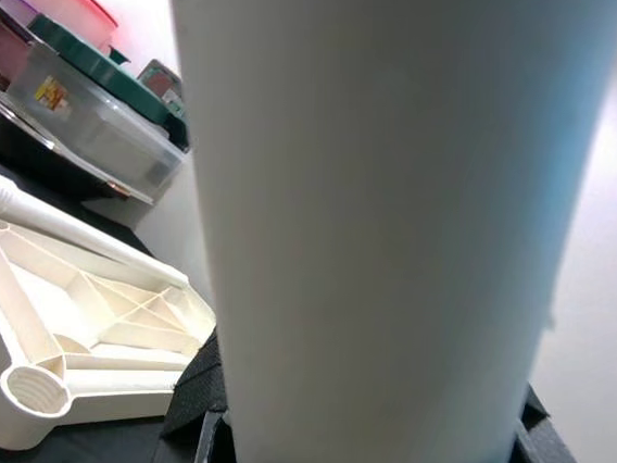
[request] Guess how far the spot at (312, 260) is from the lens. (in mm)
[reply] About 50 millimeters.
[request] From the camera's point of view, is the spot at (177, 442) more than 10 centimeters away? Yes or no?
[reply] no
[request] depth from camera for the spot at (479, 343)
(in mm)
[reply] Somewhere near 55 millimeters.
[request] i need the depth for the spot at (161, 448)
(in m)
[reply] About 0.069 meters.
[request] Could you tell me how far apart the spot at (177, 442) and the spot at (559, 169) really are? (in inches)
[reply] ~2.6 inches
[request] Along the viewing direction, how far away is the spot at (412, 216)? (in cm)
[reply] I'd say 4.7 centimeters.
